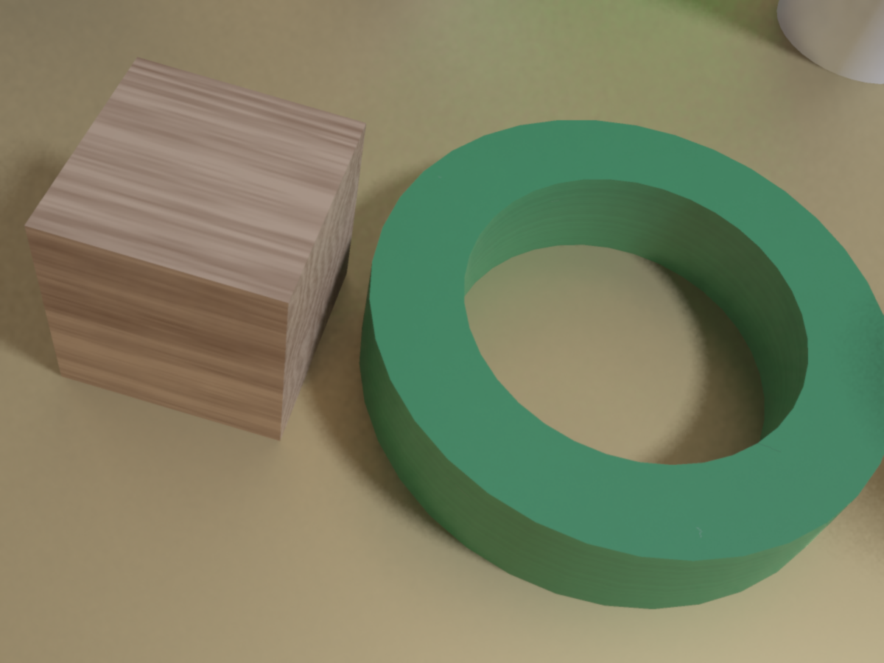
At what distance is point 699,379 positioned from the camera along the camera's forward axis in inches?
9.89

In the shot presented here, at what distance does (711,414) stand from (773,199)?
5.5cm

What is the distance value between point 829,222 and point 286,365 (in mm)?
163

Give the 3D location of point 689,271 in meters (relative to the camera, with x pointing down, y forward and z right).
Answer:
(-0.015, 0.267, 0.062)

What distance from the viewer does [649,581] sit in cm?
20.4

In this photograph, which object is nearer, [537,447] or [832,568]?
[537,447]

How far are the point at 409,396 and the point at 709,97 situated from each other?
157mm

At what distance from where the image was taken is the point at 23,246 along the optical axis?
0.244 meters

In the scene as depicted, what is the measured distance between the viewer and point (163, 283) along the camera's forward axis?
190 millimetres

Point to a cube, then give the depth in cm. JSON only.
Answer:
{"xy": [198, 245], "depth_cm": 19.0}

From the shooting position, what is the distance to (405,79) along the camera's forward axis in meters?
0.297

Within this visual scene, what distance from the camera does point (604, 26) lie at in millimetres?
325

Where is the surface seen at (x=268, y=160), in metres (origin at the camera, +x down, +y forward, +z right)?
(-0.033, 0.205, -0.033)

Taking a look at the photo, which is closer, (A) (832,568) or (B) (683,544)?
(B) (683,544)

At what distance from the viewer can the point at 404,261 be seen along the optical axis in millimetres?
227

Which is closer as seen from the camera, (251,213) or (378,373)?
(251,213)

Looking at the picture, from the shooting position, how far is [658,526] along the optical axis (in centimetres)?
19.9

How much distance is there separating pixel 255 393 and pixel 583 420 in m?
0.075
